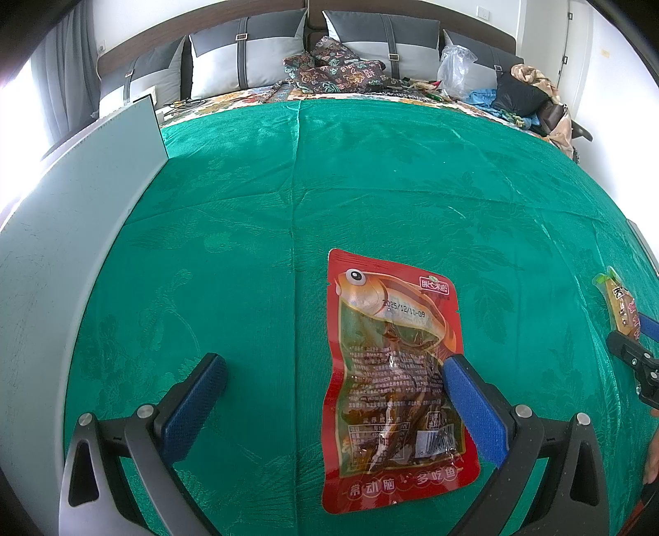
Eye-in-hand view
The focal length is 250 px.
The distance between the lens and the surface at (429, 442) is 8cm.
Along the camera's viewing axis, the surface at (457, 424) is 9cm out.
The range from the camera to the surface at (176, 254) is 16cm.
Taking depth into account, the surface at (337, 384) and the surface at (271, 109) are 45cm apart.
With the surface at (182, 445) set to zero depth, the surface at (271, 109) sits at 30cm.
